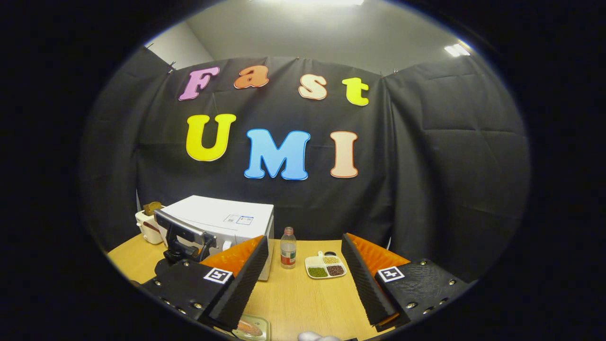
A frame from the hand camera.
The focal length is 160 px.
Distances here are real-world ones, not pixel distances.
The direct distance between pixel column 192, row 209 and pixel column 268, row 72 works out to 38.8 inches.
The camera is separated from pixel column 407, row 101 by 27.6 inches.
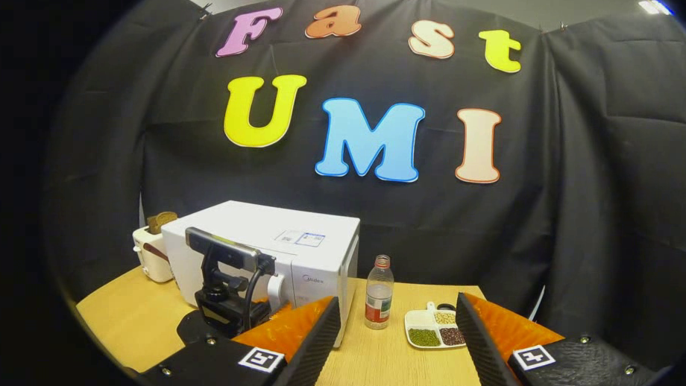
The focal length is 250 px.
The direct distance between pixel column 265, row 204 and pixel column 470, row 255 works out to 30.1 inches.
The camera is separated from pixel column 463, row 90 by 27.7 inches.
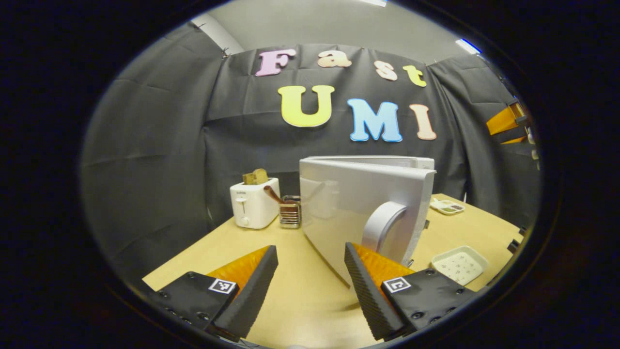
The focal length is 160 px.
The direct distance between pixel column 384, row 104 and pixel column 390, row 70 works out to 17.9 inches.
The camera is separated from pixel column 416, row 114 by 33.9 inches.
